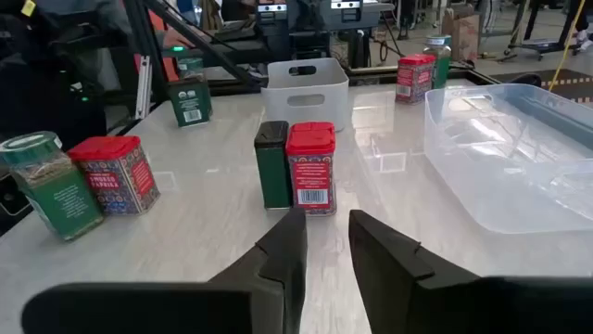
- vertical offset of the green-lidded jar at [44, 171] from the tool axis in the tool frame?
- down 4.2 cm
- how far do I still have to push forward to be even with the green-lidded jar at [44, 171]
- about 15.7 cm
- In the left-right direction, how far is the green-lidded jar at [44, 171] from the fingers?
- left 24.6 cm
